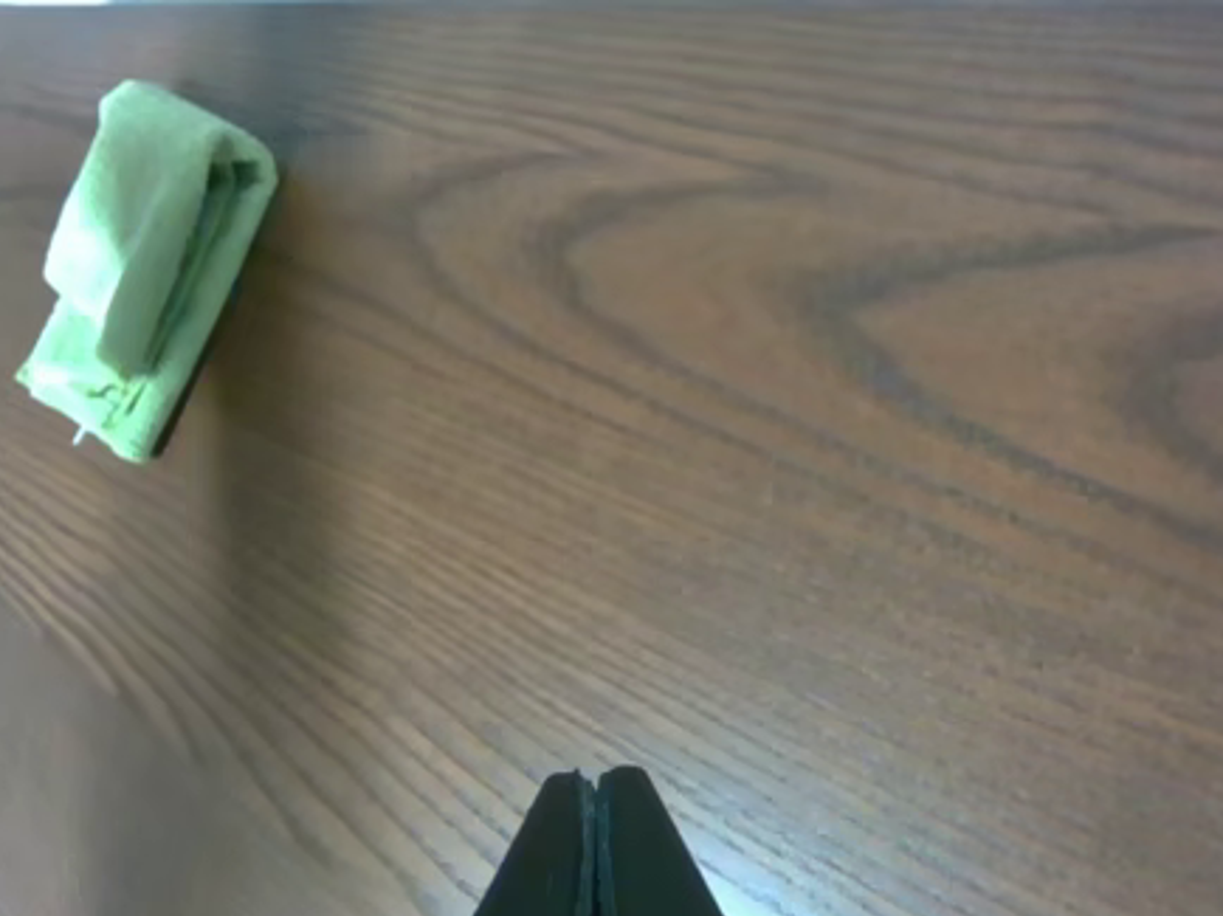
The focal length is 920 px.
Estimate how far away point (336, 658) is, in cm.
36.6
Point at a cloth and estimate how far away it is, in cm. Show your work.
Location: (162, 212)
Edges: (69, 415), (203, 110)
Size in pixels = sqrt((203 - 69)^2 + (415 - 110)^2) = 333 px
True size: about 16.2 cm
Distance from the camera = focal length * true size / size in pixels = 920 * 16.2 / 333 = 44.8 cm
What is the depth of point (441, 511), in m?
0.35
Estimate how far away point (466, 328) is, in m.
0.36
